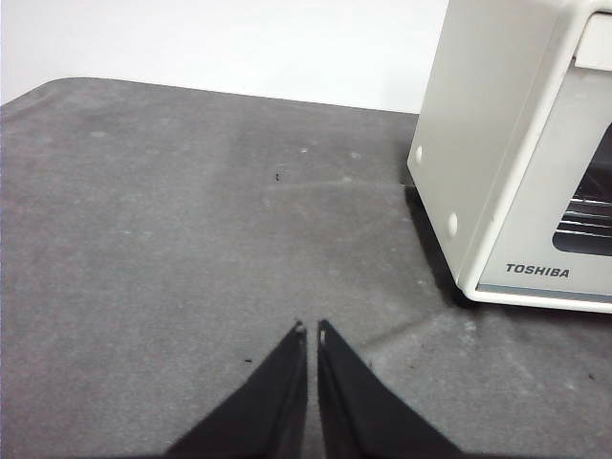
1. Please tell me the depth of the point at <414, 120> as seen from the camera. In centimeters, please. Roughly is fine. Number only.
68
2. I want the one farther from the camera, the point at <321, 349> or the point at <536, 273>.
point at <536, 273>
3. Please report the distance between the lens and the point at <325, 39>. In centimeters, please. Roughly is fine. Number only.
65
